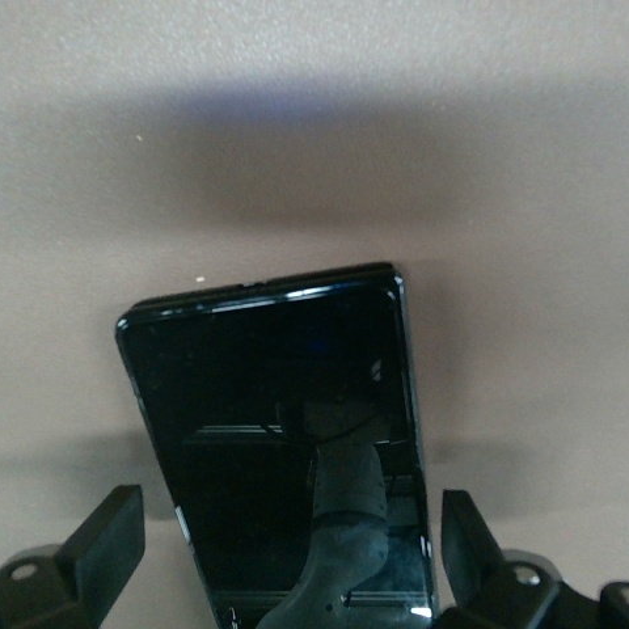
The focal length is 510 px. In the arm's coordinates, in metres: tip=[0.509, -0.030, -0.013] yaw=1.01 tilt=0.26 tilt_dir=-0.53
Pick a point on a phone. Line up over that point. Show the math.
Phone: pixel (273, 387)
Going straight down, the gripper lands at: (297, 501)
Offset right in the picture ~ -0.004 m
Offset up in the picture ~ 0.053 m
Picture right, in the arm's axes = (cos(yaw), sin(yaw)) = (cos(1.01), sin(1.01)) = (0.532, 0.847)
Picture up, in the arm's axes = (-sin(yaw), cos(yaw)) = (-0.847, 0.532)
Move = offset right * picture right + offset up * picture up = -0.004 * (0.532, 0.847) + 0.053 * (-0.847, 0.532) = (-0.047, 0.025) m
Target = tip + move = (0.509, -0.030) + (-0.047, 0.025) = (0.462, -0.005) m
Length of the move = sqrt((-0.047)**2 + 0.025**2) = 0.053 m
Lined up to begin with (within 0.02 m)? 0.053 >= 0.02, so no
